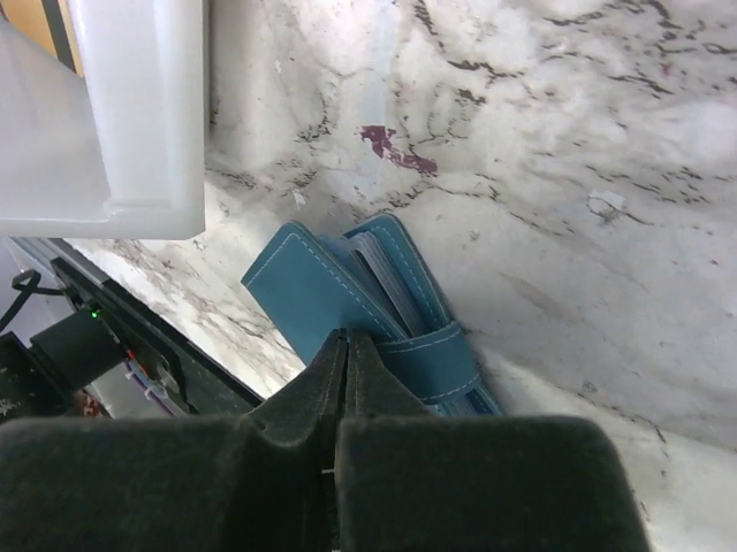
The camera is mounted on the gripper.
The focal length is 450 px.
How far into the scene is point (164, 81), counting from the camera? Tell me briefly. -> Along the camera's viewing axis, point (164, 81) is 0.122 meters out.
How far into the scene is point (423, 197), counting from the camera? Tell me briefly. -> Along the camera's viewing axis, point (423, 197) is 0.128 meters out.
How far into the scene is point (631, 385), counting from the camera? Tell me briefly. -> Along the camera's viewing axis, point (631, 385) is 0.118 meters out.
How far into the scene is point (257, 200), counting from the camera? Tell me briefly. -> Along the camera's viewing axis, point (257, 200) is 0.179 meters out.
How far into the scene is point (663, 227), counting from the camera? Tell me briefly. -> Along the camera's viewing axis, point (663, 227) is 0.092 meters out.
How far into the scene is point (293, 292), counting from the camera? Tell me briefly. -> Along the camera's viewing axis, point (293, 292) is 0.159 meters out.
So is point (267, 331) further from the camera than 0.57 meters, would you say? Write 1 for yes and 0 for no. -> 0
